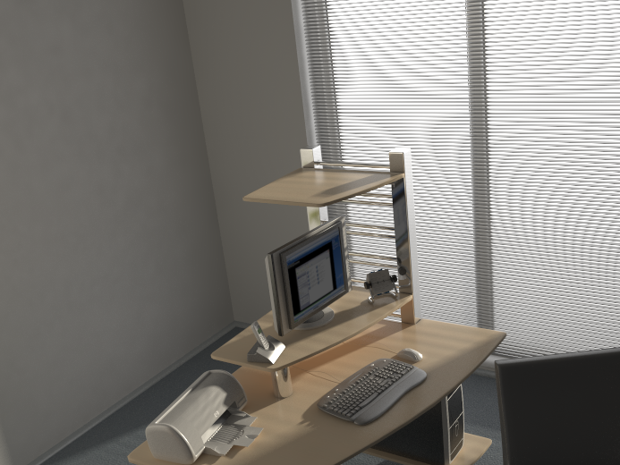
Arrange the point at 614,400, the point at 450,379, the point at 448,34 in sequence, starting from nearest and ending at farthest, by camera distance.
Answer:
the point at 614,400, the point at 450,379, the point at 448,34

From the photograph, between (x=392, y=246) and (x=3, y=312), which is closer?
(x=3, y=312)

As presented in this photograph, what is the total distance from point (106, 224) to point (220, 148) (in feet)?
3.26

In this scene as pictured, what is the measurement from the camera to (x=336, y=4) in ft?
14.6

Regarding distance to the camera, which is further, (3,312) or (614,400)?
(3,312)

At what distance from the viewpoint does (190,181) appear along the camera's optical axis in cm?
513

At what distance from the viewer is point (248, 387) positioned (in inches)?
132

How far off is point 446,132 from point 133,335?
2.22 meters

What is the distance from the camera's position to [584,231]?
13.5 ft

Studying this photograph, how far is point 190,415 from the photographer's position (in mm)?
2925

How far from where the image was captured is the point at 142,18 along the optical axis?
466 cm

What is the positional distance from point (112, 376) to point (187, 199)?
1.23 metres

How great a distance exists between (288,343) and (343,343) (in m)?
0.38

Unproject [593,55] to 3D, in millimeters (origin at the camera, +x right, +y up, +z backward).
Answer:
(1326, 825, -3814)

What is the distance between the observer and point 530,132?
411 centimetres

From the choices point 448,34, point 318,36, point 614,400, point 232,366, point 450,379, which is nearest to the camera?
point 614,400

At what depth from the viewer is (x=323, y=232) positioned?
3447 millimetres

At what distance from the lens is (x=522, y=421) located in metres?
2.70

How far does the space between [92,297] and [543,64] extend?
272 cm

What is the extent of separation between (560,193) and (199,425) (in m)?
2.28

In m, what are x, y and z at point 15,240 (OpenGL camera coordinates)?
(-1.52, -0.04, -4.03)

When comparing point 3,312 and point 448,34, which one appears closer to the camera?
point 3,312

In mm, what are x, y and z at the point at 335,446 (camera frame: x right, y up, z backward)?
(92, -787, -2889)
